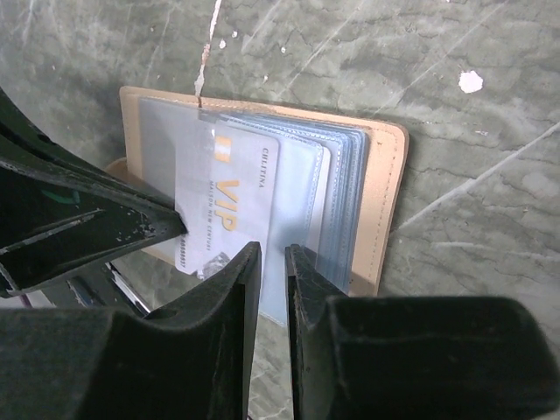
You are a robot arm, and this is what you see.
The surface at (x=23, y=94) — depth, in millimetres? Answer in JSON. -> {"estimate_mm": 298}
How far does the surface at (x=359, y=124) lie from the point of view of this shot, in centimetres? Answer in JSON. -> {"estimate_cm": 13.0}
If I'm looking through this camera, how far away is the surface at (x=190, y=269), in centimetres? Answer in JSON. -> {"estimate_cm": 19.4}
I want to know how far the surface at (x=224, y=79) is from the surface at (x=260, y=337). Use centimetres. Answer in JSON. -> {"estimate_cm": 14.2}
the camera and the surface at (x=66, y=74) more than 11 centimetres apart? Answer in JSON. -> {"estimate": true}
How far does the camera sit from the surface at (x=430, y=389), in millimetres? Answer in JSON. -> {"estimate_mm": 29}
